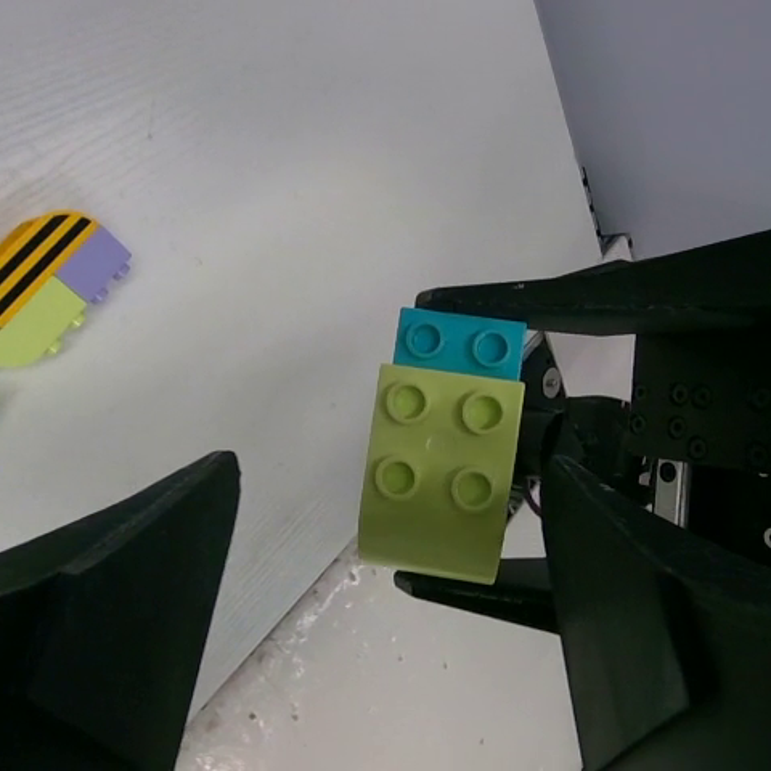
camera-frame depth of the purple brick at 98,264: 28.5 centimeters
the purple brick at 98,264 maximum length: 2.9 centimeters
